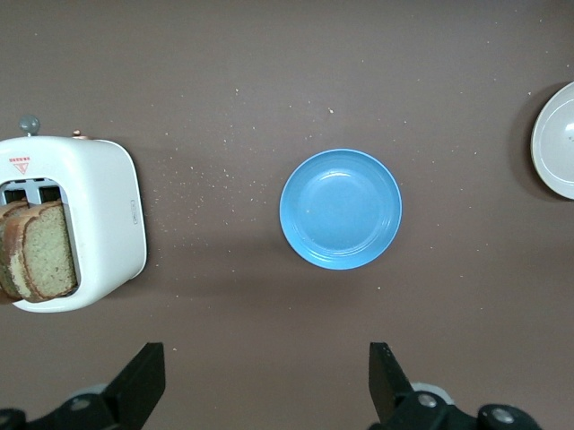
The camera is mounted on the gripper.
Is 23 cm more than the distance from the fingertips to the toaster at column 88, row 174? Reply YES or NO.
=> NO.
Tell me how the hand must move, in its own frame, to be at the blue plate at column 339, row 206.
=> Right 9.1 cm; up 4.6 cm; forward 41.9 cm.
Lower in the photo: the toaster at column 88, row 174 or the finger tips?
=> The finger tips.
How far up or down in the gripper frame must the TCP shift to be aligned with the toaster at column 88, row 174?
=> Up 9.4 cm.
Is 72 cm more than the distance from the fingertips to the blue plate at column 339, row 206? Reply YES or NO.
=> YES.
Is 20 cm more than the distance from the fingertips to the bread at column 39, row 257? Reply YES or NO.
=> NO.
